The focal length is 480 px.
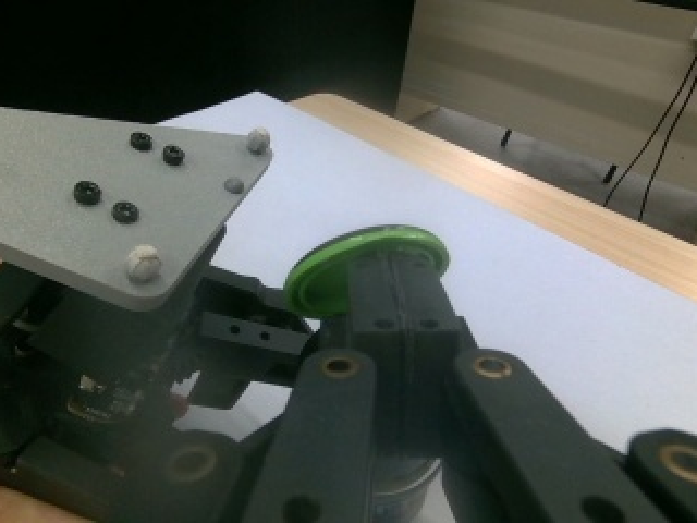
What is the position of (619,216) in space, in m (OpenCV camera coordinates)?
(0.228, -0.038, 0.399)

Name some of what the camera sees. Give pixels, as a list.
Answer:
- green-rimmed flip lid [325,282]

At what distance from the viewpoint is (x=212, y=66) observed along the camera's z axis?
829 mm

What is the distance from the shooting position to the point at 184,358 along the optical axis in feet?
0.446

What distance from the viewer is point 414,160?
1.505ft

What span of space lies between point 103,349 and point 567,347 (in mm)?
237

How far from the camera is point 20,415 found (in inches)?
3.90

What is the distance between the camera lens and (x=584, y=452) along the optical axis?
5.3cm

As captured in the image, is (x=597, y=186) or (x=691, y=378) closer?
(x=691, y=378)

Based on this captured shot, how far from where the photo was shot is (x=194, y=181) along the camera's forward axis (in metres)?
0.095

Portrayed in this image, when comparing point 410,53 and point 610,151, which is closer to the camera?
point 610,151

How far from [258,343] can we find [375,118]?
0.428 metres

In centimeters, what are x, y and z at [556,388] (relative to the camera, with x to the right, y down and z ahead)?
(10.4, 6.4, 23.8)

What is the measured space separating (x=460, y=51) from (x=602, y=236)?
1199mm

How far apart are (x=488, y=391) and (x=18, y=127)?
0.090 m

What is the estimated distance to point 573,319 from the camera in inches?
10.83

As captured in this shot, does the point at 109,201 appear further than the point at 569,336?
No

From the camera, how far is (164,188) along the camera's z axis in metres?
0.090
